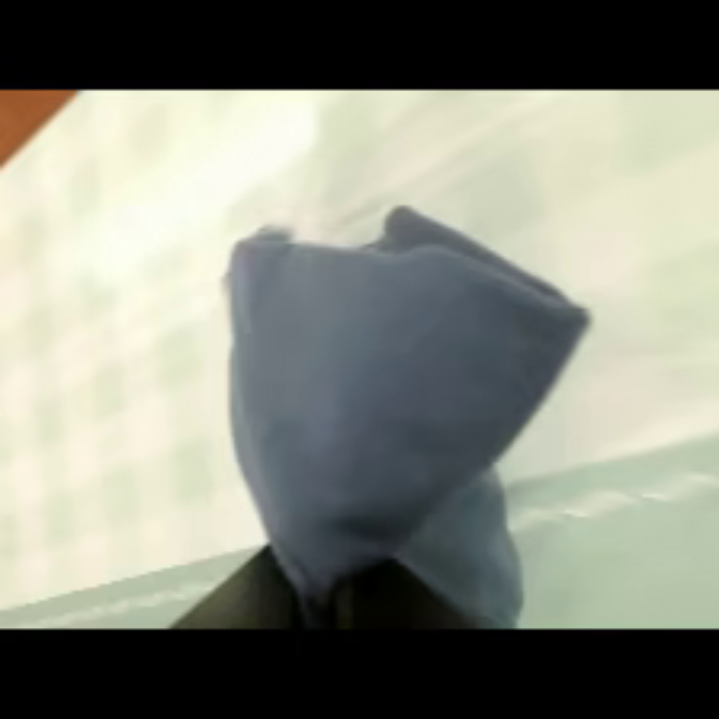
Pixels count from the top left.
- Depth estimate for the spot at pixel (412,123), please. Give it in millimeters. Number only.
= 389
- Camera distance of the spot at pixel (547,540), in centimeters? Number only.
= 34.7
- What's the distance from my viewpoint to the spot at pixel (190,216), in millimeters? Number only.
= 497
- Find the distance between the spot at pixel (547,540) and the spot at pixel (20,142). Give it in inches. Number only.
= 20.9
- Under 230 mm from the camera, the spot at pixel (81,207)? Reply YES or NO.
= NO
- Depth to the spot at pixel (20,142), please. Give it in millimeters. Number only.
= 622
